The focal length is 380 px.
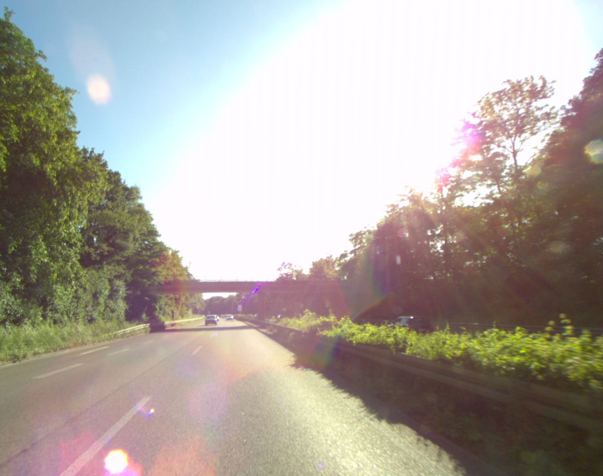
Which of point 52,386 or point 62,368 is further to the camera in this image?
point 62,368

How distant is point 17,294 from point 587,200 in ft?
106

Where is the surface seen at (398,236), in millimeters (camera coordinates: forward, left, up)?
(47180, -10517, -192)

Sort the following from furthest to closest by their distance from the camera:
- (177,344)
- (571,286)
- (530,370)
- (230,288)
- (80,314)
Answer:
1. (230,288)
2. (571,286)
3. (80,314)
4. (177,344)
5. (530,370)

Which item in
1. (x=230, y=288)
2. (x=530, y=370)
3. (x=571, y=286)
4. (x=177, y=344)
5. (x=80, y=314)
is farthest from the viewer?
(x=230, y=288)

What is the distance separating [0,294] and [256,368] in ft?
45.5

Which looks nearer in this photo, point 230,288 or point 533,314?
point 533,314

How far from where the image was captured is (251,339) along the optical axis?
77.4ft

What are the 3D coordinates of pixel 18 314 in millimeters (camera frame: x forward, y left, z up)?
(16971, 14501, -3683)

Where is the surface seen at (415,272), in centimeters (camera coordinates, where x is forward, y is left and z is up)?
(4622, -1238, -424)

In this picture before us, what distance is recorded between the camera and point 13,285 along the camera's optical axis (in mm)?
17083

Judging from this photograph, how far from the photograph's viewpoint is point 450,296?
3921 cm

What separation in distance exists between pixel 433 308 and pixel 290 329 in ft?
88.6

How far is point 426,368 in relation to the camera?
610 centimetres

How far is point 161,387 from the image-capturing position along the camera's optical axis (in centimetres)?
805

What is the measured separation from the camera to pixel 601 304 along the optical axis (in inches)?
1055

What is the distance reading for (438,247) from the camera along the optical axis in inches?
1894

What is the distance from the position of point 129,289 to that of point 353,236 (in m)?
43.3

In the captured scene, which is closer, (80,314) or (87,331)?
(87,331)

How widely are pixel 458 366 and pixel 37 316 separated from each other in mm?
21825

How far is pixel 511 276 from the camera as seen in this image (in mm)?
32388

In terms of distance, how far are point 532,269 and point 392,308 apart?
21.3 meters

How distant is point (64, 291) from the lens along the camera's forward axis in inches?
942
